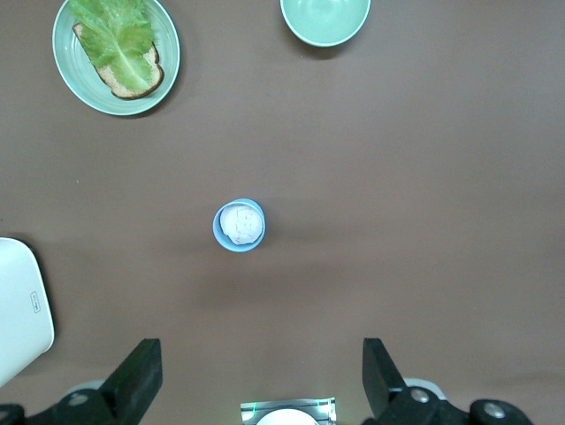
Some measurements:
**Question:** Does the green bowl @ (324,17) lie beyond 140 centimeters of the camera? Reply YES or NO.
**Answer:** NO.

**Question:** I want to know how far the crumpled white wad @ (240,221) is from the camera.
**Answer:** 56.4 centimeters.

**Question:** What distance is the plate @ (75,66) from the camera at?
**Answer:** 55.5 centimeters.

